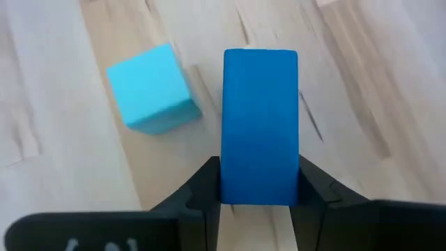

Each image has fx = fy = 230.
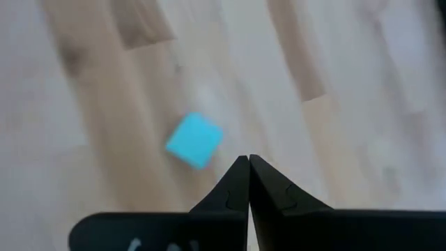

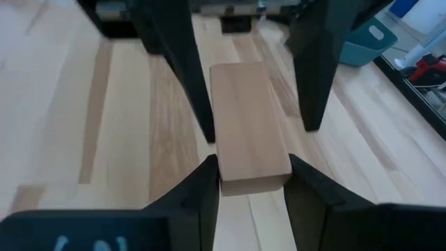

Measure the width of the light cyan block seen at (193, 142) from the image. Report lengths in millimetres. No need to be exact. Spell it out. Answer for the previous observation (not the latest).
Thirty-three millimetres.
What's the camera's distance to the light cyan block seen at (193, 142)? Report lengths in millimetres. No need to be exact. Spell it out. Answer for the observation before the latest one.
One hundred sixty-nine millimetres.
